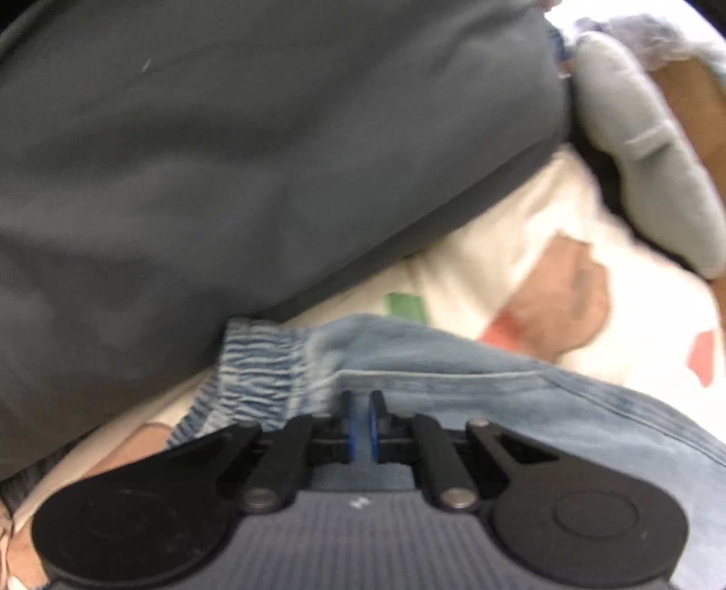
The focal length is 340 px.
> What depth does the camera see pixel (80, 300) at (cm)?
Estimated at 11.4 cm.
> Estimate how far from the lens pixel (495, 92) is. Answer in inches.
Estimated at 6.0 in.
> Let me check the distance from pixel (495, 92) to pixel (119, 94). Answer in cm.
Best guess: 19.1 cm.
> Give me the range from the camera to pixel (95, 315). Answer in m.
That's 0.123 m.
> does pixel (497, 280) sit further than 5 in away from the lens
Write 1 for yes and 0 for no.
1
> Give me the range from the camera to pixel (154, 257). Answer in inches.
Roughly 5.0 in from the viewpoint.
